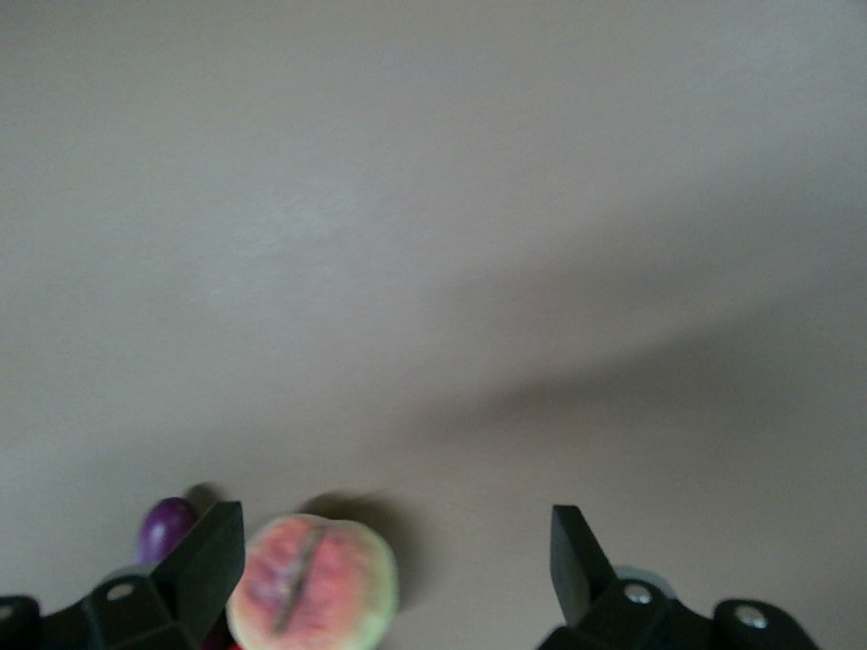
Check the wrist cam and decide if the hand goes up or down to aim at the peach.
Down.
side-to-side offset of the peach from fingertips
4.5 cm to the left.
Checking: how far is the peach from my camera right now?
24.6 cm.
